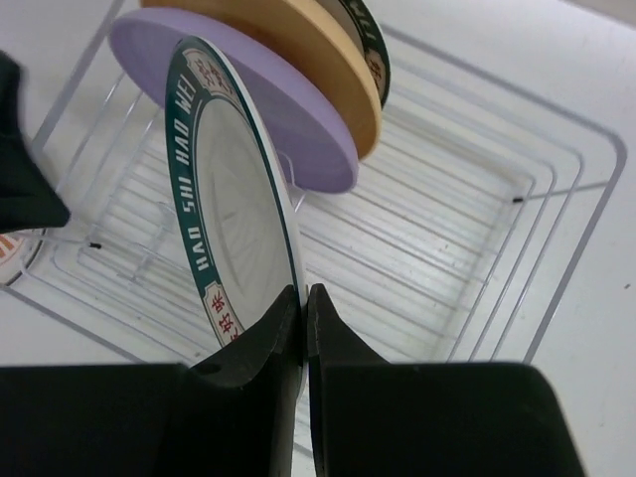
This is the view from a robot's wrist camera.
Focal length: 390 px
(1) Out of the dish rack near x=556, y=229 and the tan plate near x=288, y=50, which is closer in?
Solution: The tan plate.
(2) Distance of the lilac plate near x=298, y=129 from the lens? A rough figure will do.
Solution: About 0.25 m.
(3) Compute the depth of the surface at x=146, y=321 in camera coordinates. A rough figure will do.
Solution: About 0.39 m.
